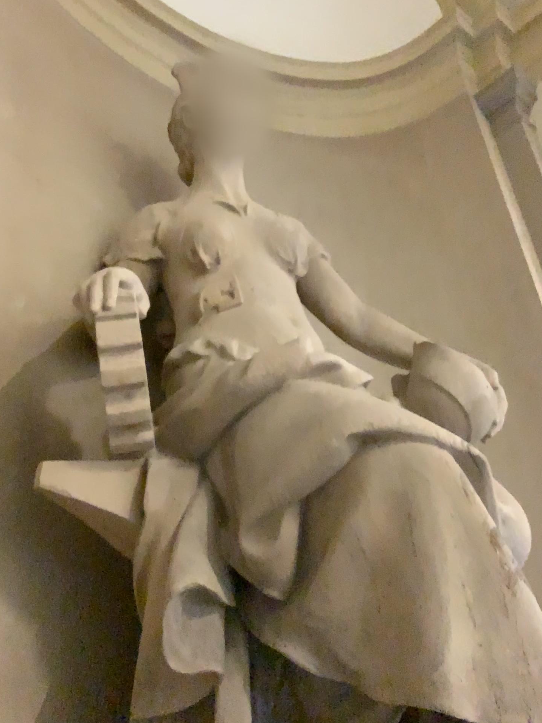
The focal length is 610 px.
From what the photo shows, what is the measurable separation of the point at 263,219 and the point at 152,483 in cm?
129

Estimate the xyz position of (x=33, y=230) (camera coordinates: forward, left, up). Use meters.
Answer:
(2.38, 0.93, 0.51)

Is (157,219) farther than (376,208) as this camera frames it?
No

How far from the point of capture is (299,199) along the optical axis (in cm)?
380

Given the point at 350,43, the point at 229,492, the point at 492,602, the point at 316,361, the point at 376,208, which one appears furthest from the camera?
the point at 350,43

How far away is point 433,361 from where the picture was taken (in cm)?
211

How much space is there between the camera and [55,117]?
2731mm

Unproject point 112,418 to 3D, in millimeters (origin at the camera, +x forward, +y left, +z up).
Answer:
(1622, 420, -150)

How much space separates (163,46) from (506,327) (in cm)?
260

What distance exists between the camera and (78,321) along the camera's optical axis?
2446 mm

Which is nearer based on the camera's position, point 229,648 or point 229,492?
point 229,648

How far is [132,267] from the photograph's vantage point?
2.49 m

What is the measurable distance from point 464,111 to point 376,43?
97 centimetres

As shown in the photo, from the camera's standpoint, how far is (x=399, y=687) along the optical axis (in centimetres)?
121

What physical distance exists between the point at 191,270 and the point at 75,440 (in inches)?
30.8

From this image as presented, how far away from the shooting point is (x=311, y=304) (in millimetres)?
2688

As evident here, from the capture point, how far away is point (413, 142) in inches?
158

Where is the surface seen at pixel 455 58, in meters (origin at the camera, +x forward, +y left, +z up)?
(4.02, -1.22, 2.00)

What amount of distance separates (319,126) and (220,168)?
171 centimetres

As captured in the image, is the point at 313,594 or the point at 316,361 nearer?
the point at 313,594

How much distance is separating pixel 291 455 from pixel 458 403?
794 millimetres

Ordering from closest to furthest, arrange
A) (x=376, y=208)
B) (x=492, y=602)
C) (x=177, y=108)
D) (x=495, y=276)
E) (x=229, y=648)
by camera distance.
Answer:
(x=492, y=602)
(x=229, y=648)
(x=177, y=108)
(x=495, y=276)
(x=376, y=208)

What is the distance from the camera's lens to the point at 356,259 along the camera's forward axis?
3.71 meters
